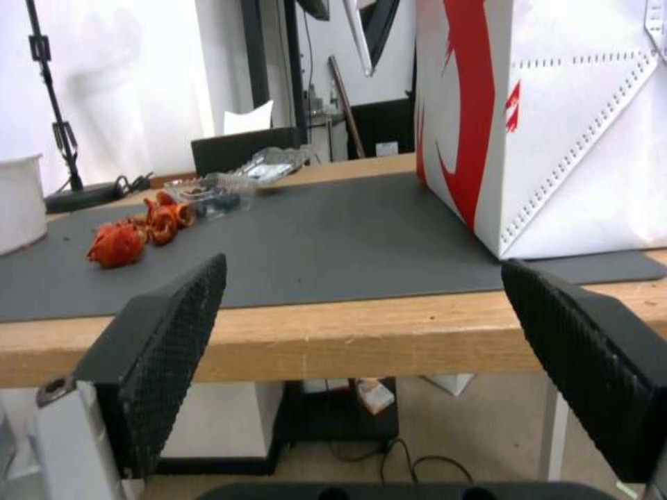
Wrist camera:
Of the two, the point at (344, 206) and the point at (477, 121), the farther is the point at (344, 206).
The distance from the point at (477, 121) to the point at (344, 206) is 207mm.
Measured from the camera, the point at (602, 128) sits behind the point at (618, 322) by 128mm.
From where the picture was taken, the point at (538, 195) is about 224mm away.
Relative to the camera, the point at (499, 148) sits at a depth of 225mm.
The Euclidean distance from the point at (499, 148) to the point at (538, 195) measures 35mm.
